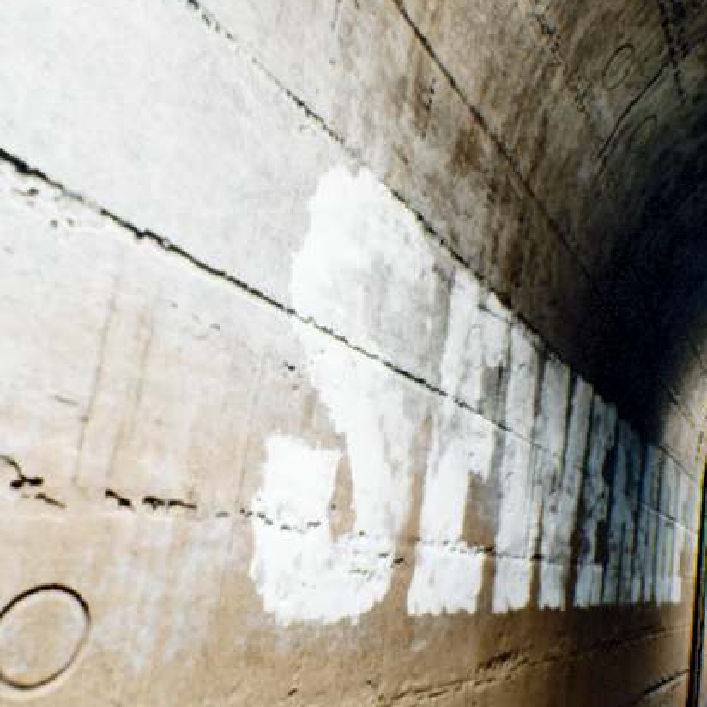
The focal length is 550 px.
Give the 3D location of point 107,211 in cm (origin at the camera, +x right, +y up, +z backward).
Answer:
(-30, 17, -65)

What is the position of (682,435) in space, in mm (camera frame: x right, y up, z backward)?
(2045, -549, -3780)

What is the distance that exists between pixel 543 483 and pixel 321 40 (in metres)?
1.41

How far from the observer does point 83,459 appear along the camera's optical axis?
60 centimetres

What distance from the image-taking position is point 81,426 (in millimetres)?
600

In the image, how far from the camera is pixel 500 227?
157 cm

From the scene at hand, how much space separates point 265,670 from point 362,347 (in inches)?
23.2

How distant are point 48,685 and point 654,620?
3513 mm

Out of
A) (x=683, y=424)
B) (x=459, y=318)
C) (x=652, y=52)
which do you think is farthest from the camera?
(x=683, y=424)

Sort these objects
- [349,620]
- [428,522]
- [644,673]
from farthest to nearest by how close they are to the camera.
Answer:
[644,673]
[428,522]
[349,620]

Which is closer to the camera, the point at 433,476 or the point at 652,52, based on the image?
the point at 433,476

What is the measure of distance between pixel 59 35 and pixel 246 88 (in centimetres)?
29

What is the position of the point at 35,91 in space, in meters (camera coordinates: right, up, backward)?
(-0.35, 0.28, -0.59)

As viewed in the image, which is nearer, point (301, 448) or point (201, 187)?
point (201, 187)

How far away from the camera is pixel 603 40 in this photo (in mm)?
1760

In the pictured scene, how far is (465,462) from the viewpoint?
139cm

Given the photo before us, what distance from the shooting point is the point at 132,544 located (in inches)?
25.2

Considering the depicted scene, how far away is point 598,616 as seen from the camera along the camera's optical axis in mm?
2302

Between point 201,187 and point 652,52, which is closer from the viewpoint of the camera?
point 201,187

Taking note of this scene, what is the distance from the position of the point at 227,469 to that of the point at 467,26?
1137 mm

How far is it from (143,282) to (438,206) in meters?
0.81

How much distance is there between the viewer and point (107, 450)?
623 millimetres

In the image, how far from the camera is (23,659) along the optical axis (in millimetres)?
522
